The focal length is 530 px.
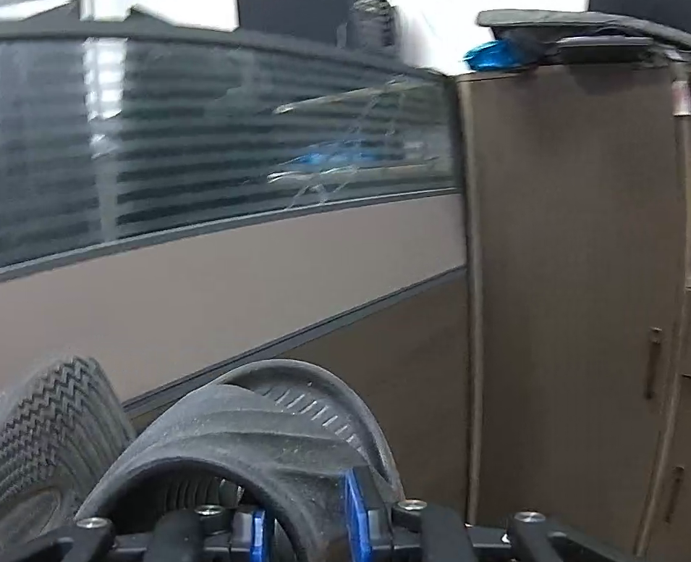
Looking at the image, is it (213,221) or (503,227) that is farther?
(503,227)

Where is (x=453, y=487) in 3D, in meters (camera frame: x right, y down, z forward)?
(0.231, 0.426, 1.059)

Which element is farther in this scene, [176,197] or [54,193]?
[176,197]

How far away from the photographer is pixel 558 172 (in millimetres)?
877

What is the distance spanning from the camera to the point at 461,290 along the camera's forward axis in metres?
1.027

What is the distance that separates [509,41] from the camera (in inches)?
34.35

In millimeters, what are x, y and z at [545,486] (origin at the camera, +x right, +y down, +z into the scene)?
(420, 408, 1002)

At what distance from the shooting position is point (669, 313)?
0.788m

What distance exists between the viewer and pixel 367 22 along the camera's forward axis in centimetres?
111.8

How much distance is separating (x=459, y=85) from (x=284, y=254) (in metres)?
0.548

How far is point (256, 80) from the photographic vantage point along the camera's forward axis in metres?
0.604

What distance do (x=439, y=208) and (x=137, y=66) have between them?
604 millimetres

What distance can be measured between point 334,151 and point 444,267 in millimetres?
346

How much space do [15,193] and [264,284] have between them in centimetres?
30.3

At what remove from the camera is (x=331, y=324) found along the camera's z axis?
0.710 metres

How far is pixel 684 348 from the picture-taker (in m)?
0.786

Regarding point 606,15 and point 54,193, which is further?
point 606,15
